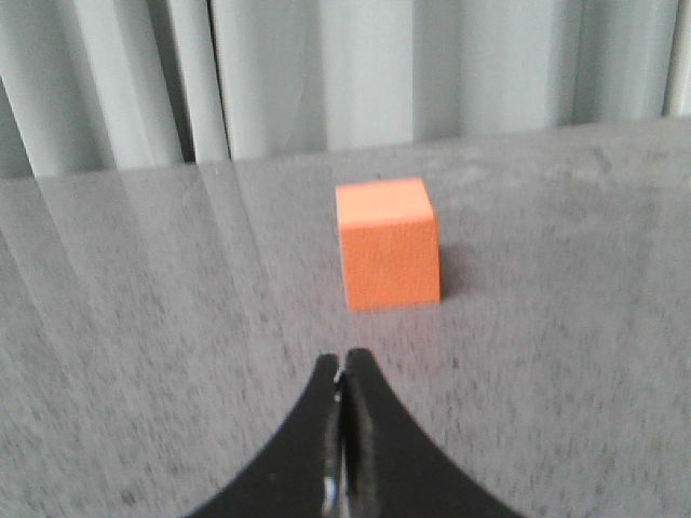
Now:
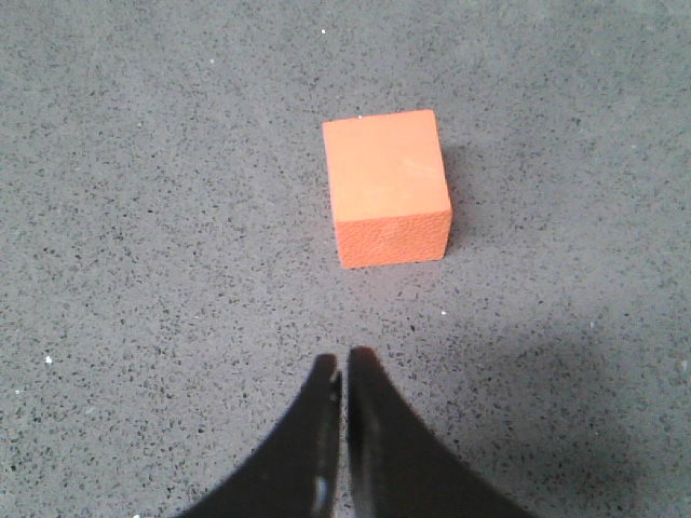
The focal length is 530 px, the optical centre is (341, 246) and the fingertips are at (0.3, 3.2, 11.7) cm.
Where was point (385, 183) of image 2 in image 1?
[382, 210]
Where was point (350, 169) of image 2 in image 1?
[355, 206]
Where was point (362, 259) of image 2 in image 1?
[365, 294]
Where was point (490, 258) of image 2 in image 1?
[484, 300]
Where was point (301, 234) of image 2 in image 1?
[314, 293]
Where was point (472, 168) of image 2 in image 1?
[464, 256]
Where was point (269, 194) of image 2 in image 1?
[289, 272]
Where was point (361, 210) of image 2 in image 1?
[361, 222]
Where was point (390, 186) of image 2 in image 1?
[385, 212]
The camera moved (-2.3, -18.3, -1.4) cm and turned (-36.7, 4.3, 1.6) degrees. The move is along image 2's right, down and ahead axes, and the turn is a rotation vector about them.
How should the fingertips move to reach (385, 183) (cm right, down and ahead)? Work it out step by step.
In image 1: (382, 210)
Lens distortion: small
Corrected for the turn = (382, 210) rotated by (36.7, -4.3, -1.6) degrees = (340, -208)
Parallax in y = -208 - 183 = -391 px
Pixels from centre = -208 - 246 = -454 px
Depth = (focal length * move down - pixels from centre * move ahead) / parallax = (530 * (-18.3) - (-454) * (-1.4)) / (-391) = (-9699 - 635.6) / (-391) = -10334.6 / (-391) = 26.4 cm
Right of the camera = (x - centre x) * depth / focal length = (385 - 341) * 26.4 / 530 = 2.2 cm
Down from the camera = (y - centre y) * depth / focal length = (183 - 246) * 26.4 / 530 = -3.1 cm
From the fingertips = (right, down, depth) - fingertips = (2.2, -3.1, 26.4) - (0.3, 3.2, 11.7) = (1.9, -6.3, 14.7) cm
Is that point where the fingertips would close? no
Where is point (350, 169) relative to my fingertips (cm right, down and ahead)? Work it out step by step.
In image 1: (355, 206)
Lens distortion: small
Corrected for the turn = (355, 206) rotated by (36.7, -4.3, -1.6) degrees = (304, -215)
Parallax in y = -215 - 169 = -384 px
Pixels from centre = -215 - 246 = -461 px
Depth = (focal length * move down - pixels from centre * move ahead) / parallax = (530 * (-18.3) - (-461) * (-1.4)) / (-384) = (-9699 - 645.4) / (-384) = -10344.4 / (-384) = 26.9 cm
Right of the camera = (x - centre x) * depth / focal length = (350 - 341) * 26.9 / 530 = 0.5 cm
Down from the camera = (y - centre y) * depth / focal length = (169 - 246) * 26.9 / 530 = -3.9 cm
From the fingertips = (right, down, depth) - fingertips = (0.5, -3.9, 26.9) - (0.3, 3.2, 11.7) = (0.2, -7.1, 15.2) cm
Is that point where the fingertips would close? no
